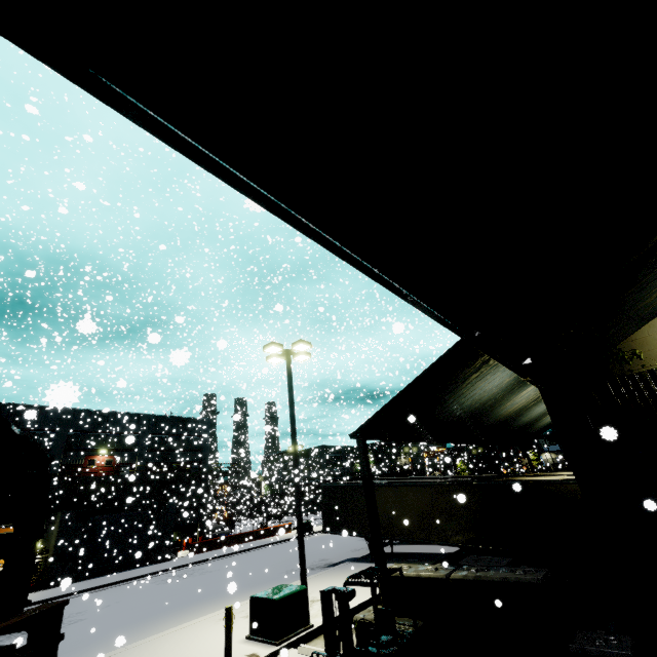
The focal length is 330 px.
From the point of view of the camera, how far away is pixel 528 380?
6688 mm

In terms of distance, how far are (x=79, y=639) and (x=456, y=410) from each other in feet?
57.8

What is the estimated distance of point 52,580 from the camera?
23.6 m

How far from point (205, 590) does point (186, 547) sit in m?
23.5

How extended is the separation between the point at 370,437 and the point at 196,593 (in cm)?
1470

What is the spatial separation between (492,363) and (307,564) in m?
18.8

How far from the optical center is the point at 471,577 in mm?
7238

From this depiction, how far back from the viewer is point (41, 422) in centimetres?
3266

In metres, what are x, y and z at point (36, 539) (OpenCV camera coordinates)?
(-2.21, 1.60, 2.49)

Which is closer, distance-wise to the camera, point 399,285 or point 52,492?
point 399,285

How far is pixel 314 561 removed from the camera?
22.2 metres

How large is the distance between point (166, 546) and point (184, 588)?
12.8m

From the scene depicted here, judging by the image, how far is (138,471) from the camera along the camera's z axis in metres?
37.1

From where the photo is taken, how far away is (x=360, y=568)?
17266 mm

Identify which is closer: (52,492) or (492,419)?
(492,419)

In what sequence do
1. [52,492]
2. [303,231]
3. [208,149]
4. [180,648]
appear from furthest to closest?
[52,492], [180,648], [303,231], [208,149]

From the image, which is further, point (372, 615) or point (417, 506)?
point (417, 506)

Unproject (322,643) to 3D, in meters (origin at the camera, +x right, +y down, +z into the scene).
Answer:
(-0.17, 9.39, 9.80)

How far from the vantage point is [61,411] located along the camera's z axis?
34000 mm

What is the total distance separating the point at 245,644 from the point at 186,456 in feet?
120

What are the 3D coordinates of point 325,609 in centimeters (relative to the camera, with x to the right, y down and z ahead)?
(-5, 525, 615)

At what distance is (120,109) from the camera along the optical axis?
1.40 metres

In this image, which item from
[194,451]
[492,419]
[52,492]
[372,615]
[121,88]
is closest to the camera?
[121,88]
